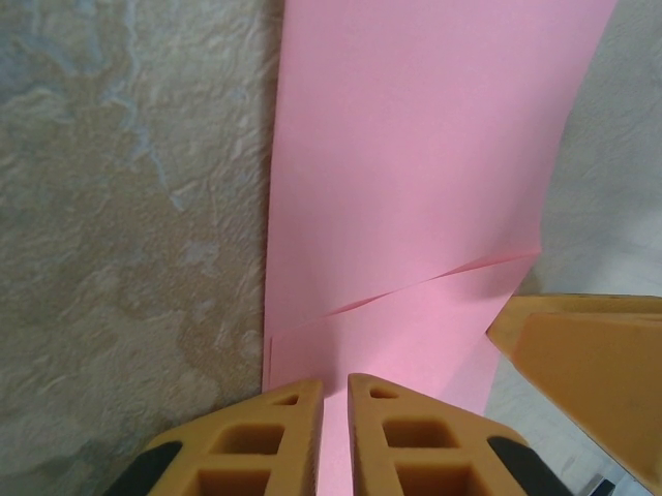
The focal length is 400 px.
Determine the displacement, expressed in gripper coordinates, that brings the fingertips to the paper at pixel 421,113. right 1.8 centimetres; up 6.0 centimetres; forward 1.6 centimetres
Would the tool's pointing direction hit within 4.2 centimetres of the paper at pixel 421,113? no
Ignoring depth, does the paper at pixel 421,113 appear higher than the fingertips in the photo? yes
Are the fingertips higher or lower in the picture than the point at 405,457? higher
